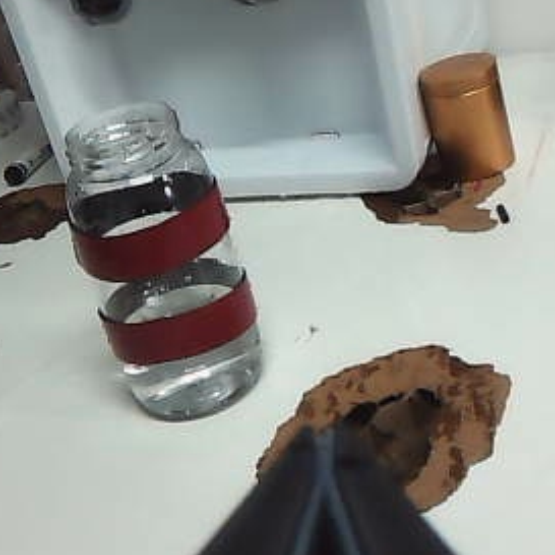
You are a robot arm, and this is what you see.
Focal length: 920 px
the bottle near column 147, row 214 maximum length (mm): 134
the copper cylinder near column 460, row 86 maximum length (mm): 74
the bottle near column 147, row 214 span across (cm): 5.6
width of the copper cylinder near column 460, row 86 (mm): 45
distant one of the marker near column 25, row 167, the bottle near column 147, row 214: marker
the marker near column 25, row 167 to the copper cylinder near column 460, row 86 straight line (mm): 367
